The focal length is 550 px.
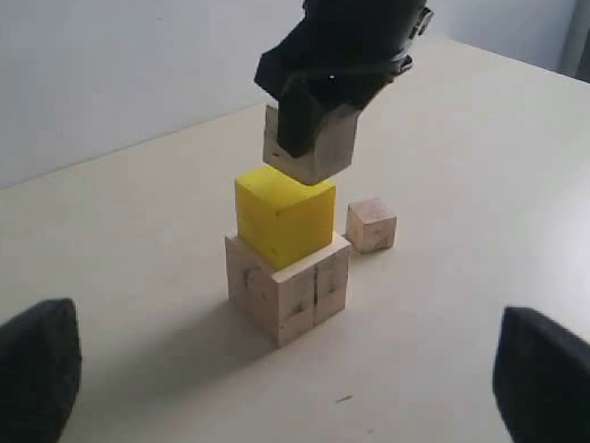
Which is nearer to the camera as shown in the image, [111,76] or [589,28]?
[111,76]

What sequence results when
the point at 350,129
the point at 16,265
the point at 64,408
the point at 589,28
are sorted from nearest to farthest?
the point at 64,408
the point at 350,129
the point at 16,265
the point at 589,28

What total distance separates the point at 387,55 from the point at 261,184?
5.84 inches

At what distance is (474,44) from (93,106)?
80.2 centimetres

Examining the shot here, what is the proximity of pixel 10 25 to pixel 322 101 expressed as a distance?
423 millimetres

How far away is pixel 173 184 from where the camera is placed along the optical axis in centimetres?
69.3

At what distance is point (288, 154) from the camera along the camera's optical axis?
0.40m

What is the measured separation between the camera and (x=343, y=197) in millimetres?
672

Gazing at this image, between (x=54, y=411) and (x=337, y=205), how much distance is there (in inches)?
22.08

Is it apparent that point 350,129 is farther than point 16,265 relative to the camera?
No

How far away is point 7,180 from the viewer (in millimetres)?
683

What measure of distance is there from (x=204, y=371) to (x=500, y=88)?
27.60 inches

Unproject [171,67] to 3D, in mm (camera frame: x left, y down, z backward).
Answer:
(168, -210, -748)

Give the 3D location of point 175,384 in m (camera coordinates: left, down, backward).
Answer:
(0.097, 0.132, -0.460)

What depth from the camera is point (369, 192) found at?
2.233 ft

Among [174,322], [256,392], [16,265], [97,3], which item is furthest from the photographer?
[97,3]

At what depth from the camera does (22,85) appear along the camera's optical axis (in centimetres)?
63.8

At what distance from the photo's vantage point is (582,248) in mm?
598

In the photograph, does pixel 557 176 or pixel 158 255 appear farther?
pixel 557 176

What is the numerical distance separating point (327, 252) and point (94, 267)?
25.4 cm

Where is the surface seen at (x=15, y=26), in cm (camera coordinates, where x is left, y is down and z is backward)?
(30.7, -21.4, -60.3)

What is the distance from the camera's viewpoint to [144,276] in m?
0.56

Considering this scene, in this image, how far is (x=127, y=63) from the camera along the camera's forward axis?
705 mm
